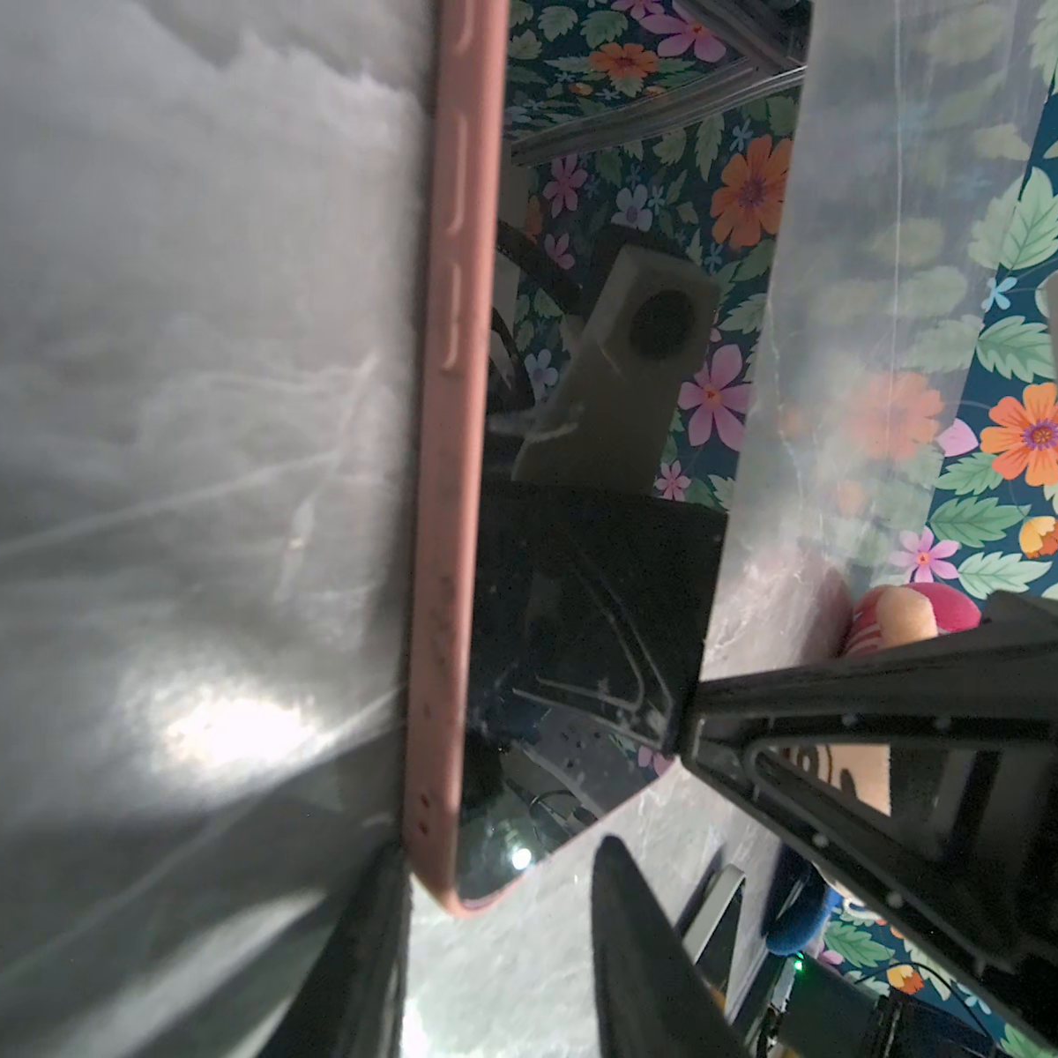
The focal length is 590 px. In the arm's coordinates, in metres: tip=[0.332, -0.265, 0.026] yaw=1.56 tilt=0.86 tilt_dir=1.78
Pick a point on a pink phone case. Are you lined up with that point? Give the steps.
Pink phone case: at (461, 38)
Spot straight below the gripper: (485, 863)
Error right in the image ~ 0.000 m
Error up in the image ~ 0.106 m
Image right, in the arm's axes = (cos(yaw), sin(yaw)) = (cos(1.56), sin(1.56)) = (0.011, 1.000)
Image up, in the arm's axes = (-sin(yaw), cos(yaw)) = (-1.000, 0.011)
Move = error right * image right + error up * image up = 0.000 * (0.011, 1.000) + 0.106 * (-1.000, 0.011) = (-0.106, 0.001) m
Target = tip + move = (0.332, -0.265) + (-0.106, 0.001) = (0.226, -0.264) m
Distance to move = sqrt((-0.106)**2 + 0.001**2) = 0.106 m
Lined up (within 0.02 m)? 0.106 >= 0.02, so no
